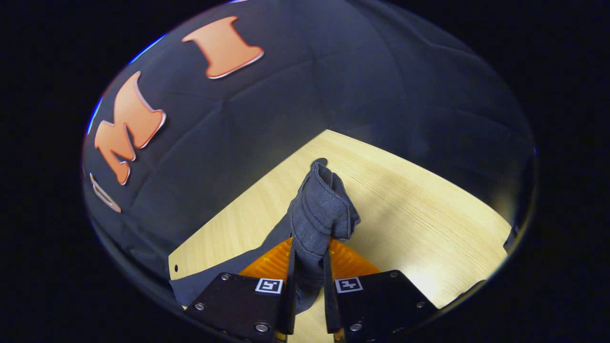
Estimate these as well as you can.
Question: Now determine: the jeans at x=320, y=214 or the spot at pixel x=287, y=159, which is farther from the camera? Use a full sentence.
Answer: From the camera's viewpoint, the farther of the jeans at x=320, y=214 and the spot at pixel x=287, y=159 is the spot at pixel x=287, y=159.

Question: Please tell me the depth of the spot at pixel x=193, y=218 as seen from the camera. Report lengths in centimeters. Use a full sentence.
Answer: Seen from the camera, the spot at pixel x=193, y=218 lies at a depth of 47.4 cm.

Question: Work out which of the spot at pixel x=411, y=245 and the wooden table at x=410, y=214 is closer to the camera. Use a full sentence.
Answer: Of the spot at pixel x=411, y=245 and the wooden table at x=410, y=214, nearest the camera position is the spot at pixel x=411, y=245.

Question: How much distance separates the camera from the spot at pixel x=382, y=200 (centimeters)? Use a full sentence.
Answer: The range from the camera to the spot at pixel x=382, y=200 is 27.6 cm.

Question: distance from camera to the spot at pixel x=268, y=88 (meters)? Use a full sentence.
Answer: From the viewpoint of this photo, the spot at pixel x=268, y=88 is 0.347 m away.

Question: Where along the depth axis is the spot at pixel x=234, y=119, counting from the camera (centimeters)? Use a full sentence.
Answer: Measured from the camera, the spot at pixel x=234, y=119 is 35.8 cm away.

